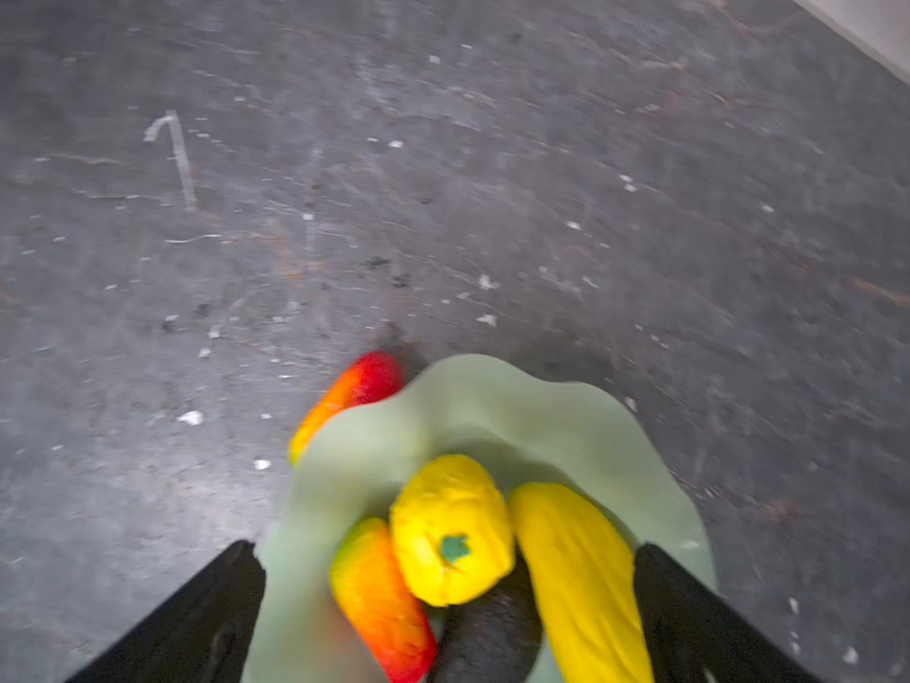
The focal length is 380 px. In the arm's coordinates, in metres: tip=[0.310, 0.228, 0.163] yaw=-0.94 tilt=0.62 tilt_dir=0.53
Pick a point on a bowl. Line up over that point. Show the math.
Bowl: at (540, 430)
Going straight down, the gripper lands at: (432, 477)
Offset right in the image ≈ 0.060 m
Offset up in the image ≈ 0.022 m
Image right, in the arm's axes = (cos(yaw), sin(yaw)) = (cos(-0.94), sin(-0.94)) = (0.590, -0.808)
Image up, in the arm's axes = (-sin(yaw), cos(yaw)) = (0.808, 0.590)
Move = offset right · image right + offset up · image up = 0.060 · (0.590, -0.808) + 0.022 · (0.808, 0.590) = (0.053, -0.036) m
Target = tip + move = (0.310, 0.228) + (0.053, -0.036) = (0.363, 0.192) m
Distance to move = √(0.053² + (-0.036)²) = 0.064 m
Already lined up (within 0.02 m)? 0.064 ≥ 0.02, so no
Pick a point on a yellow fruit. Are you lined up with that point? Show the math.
Yellow fruit: at (449, 513)
Going straight down, the gripper lands at: (432, 477)
Offset right in the image ≈ 0.007 m
Offset up in the image ≈ -0.014 m
Image right, in the arm's axes = (cos(yaw), sin(yaw)) = (cos(-0.94), sin(-0.94)) = (0.590, -0.808)
Image up, in the arm's axes = (-sin(yaw), cos(yaw)) = (0.808, 0.590)
Move = offset right · image right + offset up · image up = 0.007 · (0.590, -0.808) + (-0.014) · (0.808, 0.590) = (-0.007, -0.014) m
Target = tip + move = (0.310, 0.228) + (-0.007, -0.014) = (0.303, 0.214) m
Distance to move = √((-0.007)² + (-0.014)²) = 0.016 m
Lined up (within 0.02 m)? 0.016 < 0.02, so yes
